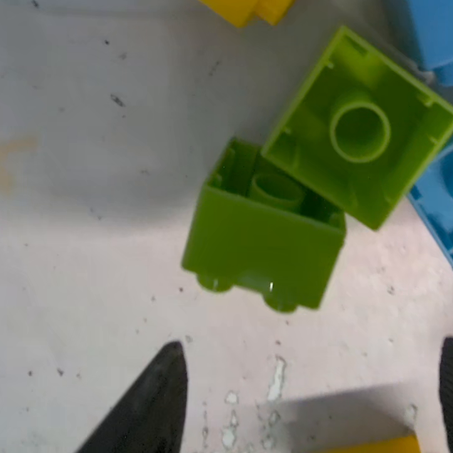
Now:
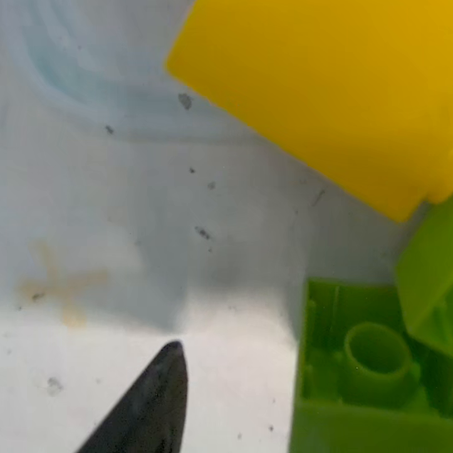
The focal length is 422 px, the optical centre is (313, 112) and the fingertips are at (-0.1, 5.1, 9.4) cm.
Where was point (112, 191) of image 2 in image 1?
[38, 61]
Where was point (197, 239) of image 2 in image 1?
[112, 106]
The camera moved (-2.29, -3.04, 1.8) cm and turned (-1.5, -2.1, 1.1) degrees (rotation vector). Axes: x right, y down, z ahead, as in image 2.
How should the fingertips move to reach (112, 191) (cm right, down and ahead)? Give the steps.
Match in image 1: (38, 61)
Lens distortion: small
Without the rotation = (38, 61) rotated by (1.5, 2.1, -1.1) degrees = (58, 56)
Disparity in y = 56 - 191 = -135 px
Pixels from centre = 56 - 112 = -56 px
Depth = (focal length · move down - pixels from centre · move ahead) / disparity = (422 · (-3.04) - (-56) · 1.8) / (-135) = (-1282.88 - (-100.8)) / (-135) = -1182.08 / (-135) = 8.8 cm
Right of the camera ≈ -4.1 cm
Down from the camera ≈ 1.5 cm
From the fingertips = (right, down, depth) - fingertips = (-4.1, 1.5, 8.8) - (-0.1, 5.1, 9.4) = (-4.0, -3.6, -0.6) cm
If I closed now, would that point be between the fingertips? no
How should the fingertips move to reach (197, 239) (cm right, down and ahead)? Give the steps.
Match in image 1: (112, 106)
Lens distortion: small
Without the rotation = (112, 106) rotated by (1.5, 2.1, -1.1) degrees = (130, 99)
Disparity in y = 99 - 239 = -140 px
Pixels from centre = 99 - 112 = -13 px
Depth = (focal length · move down - pixels from centre · move ahead) / disparity = (422 · (-3.04) - (-13) · 1.8) / (-140) = (-1282.88 - (-23.4)) / (-140) = -1259.48 / (-140) = 9.0 cm
Right of the camera ≈ -2.5 cm
Down from the camera ≈ 2.5 cm
From the fingertips = (right, down, depth) - fingertips = (-2.5, 2.5, 9.0) - (-0.1, 5.1, 9.4) = (-2.4, -2.6, -0.4) cm
If I closed now, would that point be between the fingertips? no
